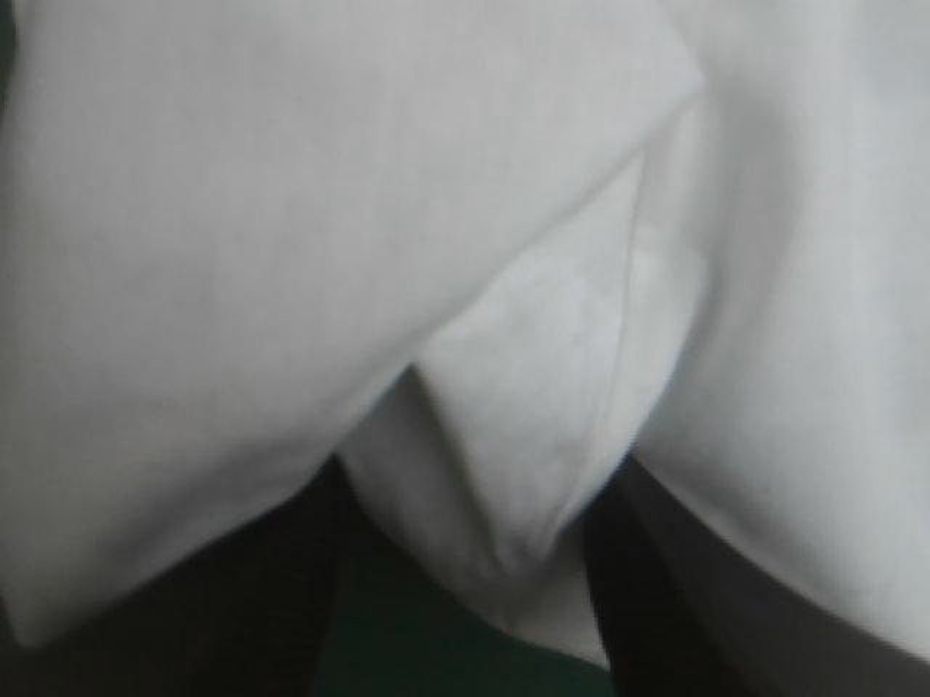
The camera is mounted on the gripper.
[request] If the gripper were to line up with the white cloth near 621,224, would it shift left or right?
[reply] Right.
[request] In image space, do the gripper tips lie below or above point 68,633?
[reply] Above.
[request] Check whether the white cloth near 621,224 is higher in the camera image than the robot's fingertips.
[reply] Yes.
